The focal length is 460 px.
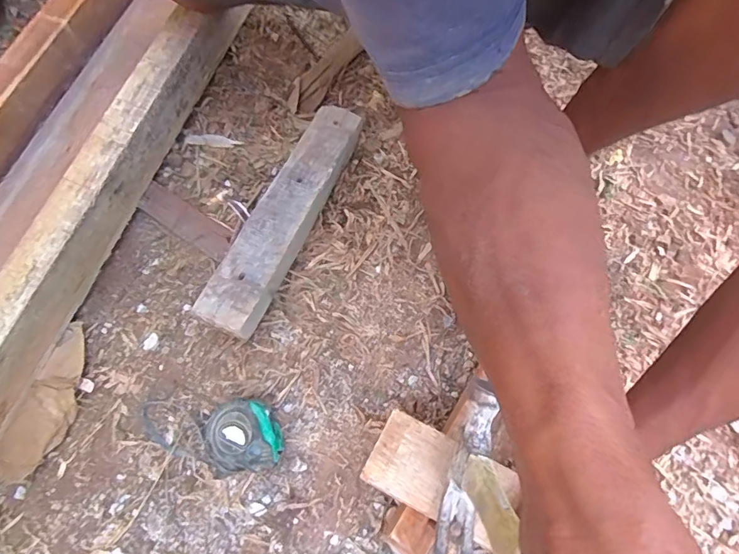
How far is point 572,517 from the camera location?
0.12m

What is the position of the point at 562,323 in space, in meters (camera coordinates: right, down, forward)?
(0.064, 0.015, 0.152)

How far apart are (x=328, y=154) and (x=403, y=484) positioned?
0.35m

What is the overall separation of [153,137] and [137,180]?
5.2 centimetres

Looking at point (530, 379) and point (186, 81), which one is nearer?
point (530, 379)

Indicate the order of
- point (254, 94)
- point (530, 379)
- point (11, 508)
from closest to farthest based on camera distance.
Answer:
point (530, 379) → point (11, 508) → point (254, 94)

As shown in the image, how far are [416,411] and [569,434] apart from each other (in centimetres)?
32.8

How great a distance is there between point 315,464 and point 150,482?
155 mm

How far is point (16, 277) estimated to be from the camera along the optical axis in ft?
1.35

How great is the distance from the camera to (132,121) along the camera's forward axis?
0.48 meters

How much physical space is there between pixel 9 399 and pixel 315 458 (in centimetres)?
28.4

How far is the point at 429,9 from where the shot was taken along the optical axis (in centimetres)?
19.1

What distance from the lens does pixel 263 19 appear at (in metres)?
0.63

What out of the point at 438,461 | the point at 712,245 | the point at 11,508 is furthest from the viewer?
the point at 712,245

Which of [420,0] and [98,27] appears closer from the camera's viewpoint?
[420,0]

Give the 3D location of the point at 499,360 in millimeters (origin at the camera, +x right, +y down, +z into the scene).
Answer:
(44, 28, 155)

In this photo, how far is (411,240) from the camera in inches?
20.26

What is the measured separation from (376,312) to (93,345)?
29.2 cm

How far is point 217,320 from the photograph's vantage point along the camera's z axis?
44.5 cm

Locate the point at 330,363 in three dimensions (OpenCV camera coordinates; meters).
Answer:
(-0.040, 0.088, 0.466)

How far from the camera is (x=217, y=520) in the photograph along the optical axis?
41.0cm

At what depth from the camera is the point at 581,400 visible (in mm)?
134

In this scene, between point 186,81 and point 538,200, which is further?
point 186,81
